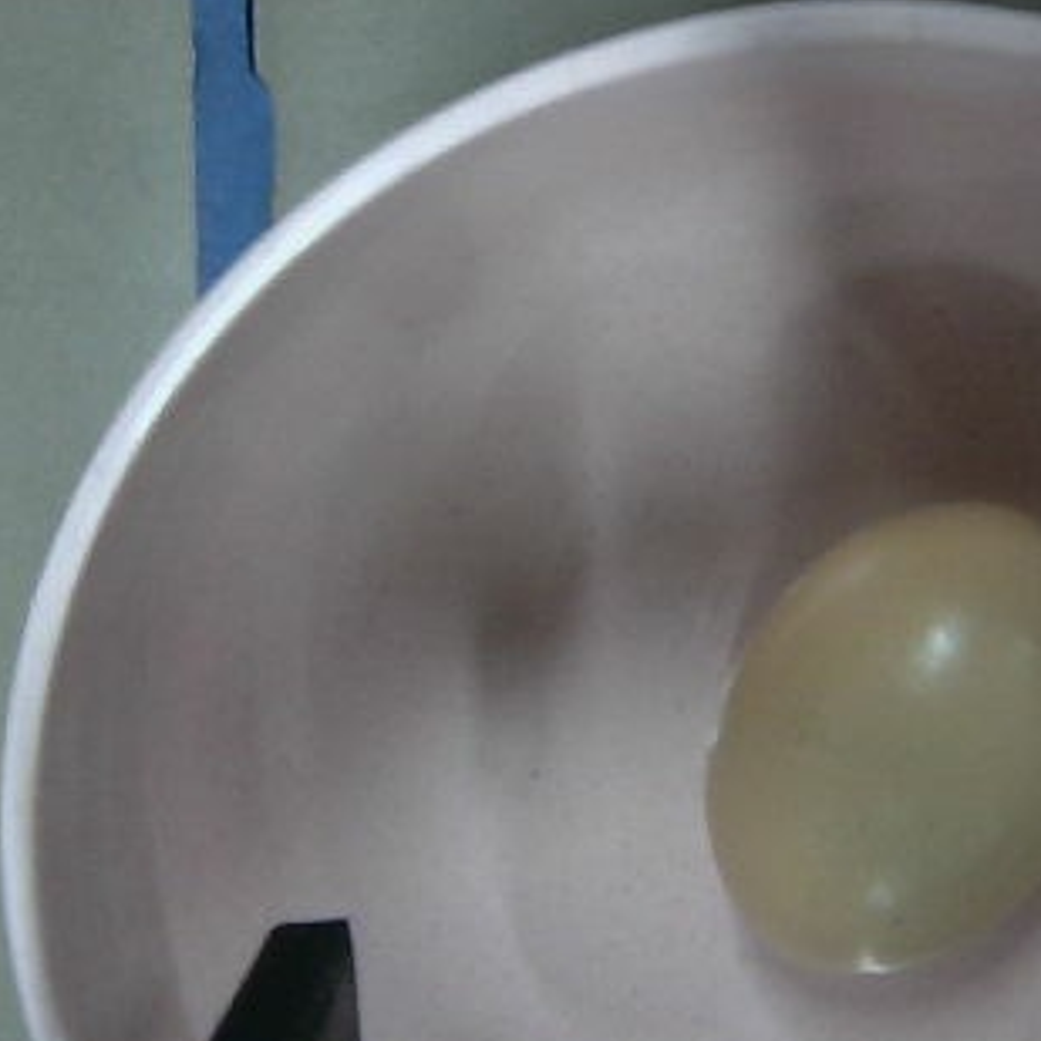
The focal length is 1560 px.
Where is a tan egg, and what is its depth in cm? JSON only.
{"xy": [904, 769], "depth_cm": 17.3}
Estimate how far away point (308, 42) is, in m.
0.194
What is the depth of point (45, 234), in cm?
19.7
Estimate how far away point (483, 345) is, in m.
0.183
